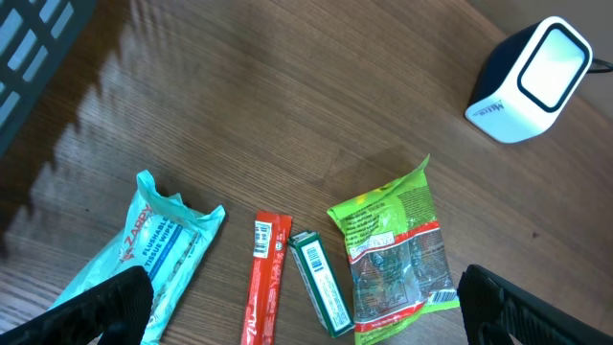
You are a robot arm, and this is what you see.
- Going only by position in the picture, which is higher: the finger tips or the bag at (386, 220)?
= the bag at (386, 220)
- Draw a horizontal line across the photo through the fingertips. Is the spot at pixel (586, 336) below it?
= yes
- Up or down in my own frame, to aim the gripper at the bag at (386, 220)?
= down
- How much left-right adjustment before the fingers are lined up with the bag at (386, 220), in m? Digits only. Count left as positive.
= -0.078
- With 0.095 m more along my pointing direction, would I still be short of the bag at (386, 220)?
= yes
